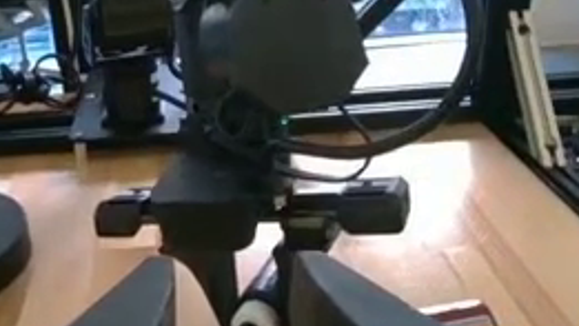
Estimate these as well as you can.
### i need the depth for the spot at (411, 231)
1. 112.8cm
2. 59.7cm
2

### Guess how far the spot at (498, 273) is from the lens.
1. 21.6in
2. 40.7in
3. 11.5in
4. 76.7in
1

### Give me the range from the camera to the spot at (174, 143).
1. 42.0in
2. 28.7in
2

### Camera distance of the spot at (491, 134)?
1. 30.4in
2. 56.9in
1

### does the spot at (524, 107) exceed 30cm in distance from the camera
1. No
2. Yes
2

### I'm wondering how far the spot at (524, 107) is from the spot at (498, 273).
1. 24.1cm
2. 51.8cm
1

